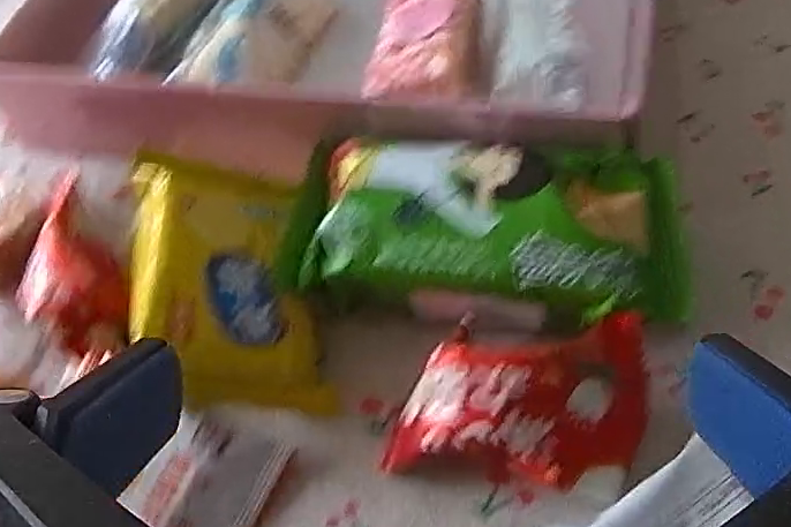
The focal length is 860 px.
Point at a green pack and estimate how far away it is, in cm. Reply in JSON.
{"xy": [572, 231], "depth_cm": 22.9}
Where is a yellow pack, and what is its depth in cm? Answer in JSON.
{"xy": [201, 272], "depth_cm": 24.2}
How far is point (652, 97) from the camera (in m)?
0.32
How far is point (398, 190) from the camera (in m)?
0.24
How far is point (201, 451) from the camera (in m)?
0.22
